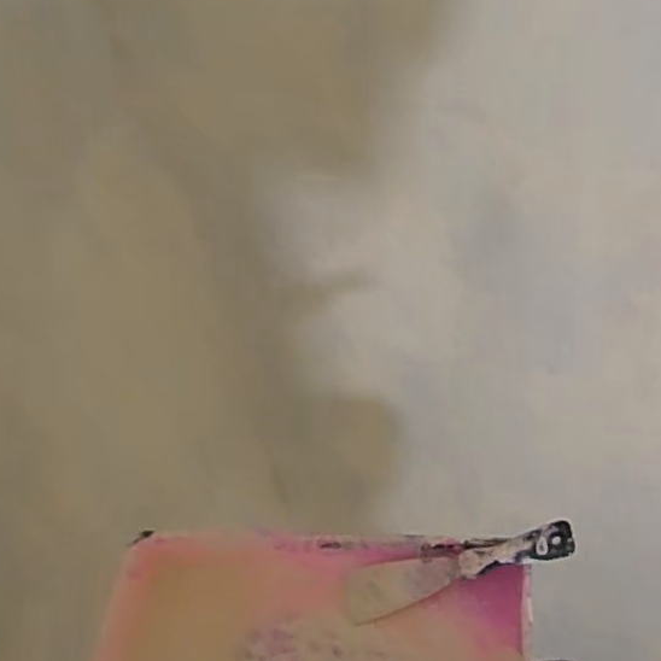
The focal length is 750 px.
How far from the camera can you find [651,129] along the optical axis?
787mm

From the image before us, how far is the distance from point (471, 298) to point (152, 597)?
0.622 metres

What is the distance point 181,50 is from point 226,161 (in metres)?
0.154

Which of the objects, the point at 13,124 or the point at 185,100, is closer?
the point at 13,124

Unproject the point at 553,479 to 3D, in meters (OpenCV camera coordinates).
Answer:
(0.410, 0.273, 1.330)

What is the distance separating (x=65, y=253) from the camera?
0.928m

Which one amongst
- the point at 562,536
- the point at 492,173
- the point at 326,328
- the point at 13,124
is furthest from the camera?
the point at 326,328

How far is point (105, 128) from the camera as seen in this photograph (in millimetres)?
961

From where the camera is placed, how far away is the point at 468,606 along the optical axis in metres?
0.623

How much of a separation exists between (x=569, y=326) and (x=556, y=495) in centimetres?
43.0

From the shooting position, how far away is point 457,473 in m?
1.422

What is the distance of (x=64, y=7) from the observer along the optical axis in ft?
2.870

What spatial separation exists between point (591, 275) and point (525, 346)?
183 millimetres

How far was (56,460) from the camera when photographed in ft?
3.005

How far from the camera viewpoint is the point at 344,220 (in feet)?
3.490

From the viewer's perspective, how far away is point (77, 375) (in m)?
0.966

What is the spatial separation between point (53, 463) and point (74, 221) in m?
0.280

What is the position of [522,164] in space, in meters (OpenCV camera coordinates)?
(0.234, -0.199, 0.898)

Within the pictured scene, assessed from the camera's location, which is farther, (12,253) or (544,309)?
(544,309)

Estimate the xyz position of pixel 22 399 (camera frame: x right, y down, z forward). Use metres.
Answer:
(-0.320, 0.076, 0.852)

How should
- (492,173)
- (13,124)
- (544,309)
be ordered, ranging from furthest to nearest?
(544,309)
(492,173)
(13,124)

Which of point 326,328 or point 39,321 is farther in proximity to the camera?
point 326,328

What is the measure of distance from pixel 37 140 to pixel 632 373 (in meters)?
0.820
